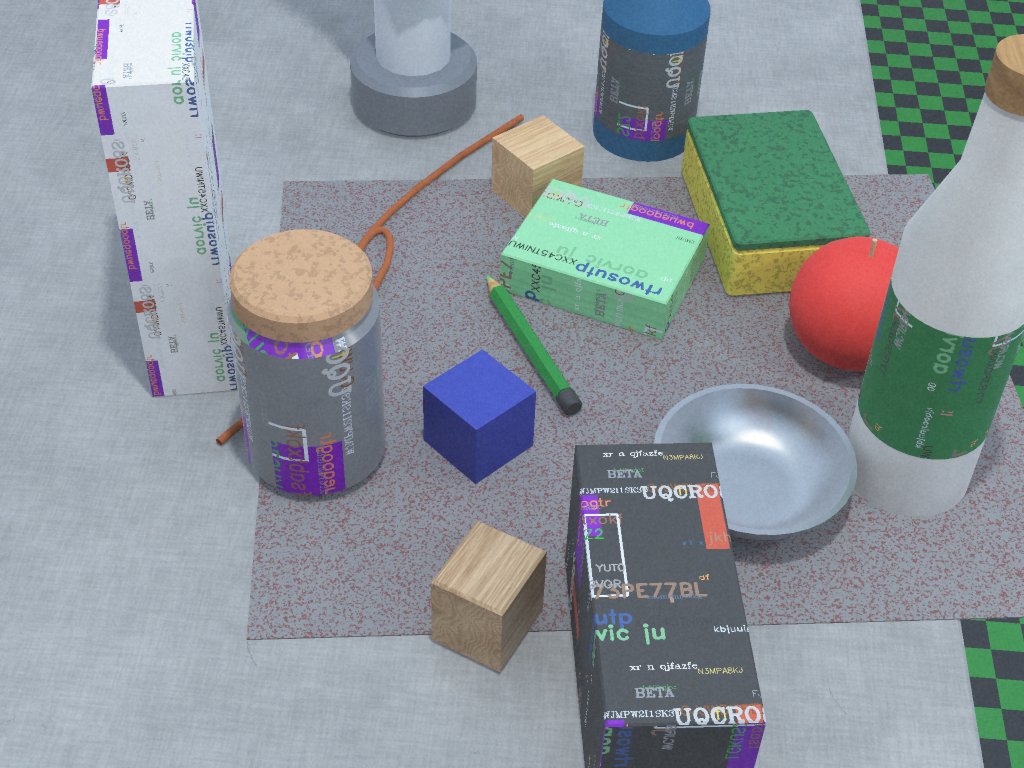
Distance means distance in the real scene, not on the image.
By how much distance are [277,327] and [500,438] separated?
130 mm

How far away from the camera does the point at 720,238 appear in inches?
32.05

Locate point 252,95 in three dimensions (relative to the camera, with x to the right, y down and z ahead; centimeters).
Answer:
(-15.9, -17.7, 93.2)

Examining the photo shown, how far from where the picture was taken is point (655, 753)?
548mm

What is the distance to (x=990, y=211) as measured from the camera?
0.596m

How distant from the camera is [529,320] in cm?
79.5

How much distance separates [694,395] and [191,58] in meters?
0.278

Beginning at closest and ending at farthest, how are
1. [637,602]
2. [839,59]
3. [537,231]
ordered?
1. [637,602]
2. [537,231]
3. [839,59]

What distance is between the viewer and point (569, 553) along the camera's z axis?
0.661 m

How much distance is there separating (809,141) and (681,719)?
0.417m

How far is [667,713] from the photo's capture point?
0.538 m

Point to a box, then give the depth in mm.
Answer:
(604, 258), 792 mm

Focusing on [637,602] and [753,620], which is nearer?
[637,602]

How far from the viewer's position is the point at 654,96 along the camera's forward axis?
0.864 m

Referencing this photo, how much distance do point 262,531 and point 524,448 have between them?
0.428 ft

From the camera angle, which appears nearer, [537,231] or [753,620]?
[753,620]

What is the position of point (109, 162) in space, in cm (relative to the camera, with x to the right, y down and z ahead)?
(-17.1, -9.4, 64.7)

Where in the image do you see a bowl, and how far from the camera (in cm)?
(768, 457), 72.6 cm

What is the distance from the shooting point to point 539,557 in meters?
0.632
